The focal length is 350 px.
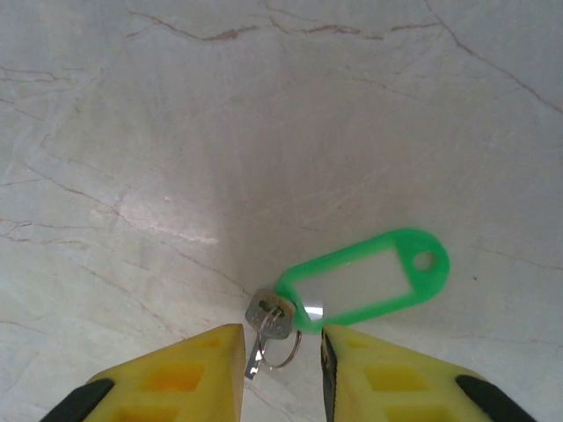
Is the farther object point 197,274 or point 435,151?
point 197,274

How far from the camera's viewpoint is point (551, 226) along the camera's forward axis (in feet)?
0.278

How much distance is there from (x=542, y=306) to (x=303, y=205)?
0.071 meters

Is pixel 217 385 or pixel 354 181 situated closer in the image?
pixel 217 385

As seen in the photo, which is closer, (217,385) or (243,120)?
(217,385)

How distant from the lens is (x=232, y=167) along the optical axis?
89mm

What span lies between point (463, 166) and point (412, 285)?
0.034m

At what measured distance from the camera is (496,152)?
80 mm

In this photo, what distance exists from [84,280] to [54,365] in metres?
0.042

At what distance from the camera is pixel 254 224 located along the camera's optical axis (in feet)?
0.309

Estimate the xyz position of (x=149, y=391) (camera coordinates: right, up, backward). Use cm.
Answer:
(-2.2, -3.1, -6.0)

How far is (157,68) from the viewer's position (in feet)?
0.270

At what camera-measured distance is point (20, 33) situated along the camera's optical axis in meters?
0.083

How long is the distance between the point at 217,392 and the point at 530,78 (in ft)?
0.297

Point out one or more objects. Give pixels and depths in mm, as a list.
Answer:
- small silver key (266, 319): 99 mm
- green plastic tag (369, 277): 96 mm

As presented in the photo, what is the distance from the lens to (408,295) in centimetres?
9.6

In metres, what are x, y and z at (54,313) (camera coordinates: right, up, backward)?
(-0.074, -0.034, -0.114)

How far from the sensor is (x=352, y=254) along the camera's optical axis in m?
0.094
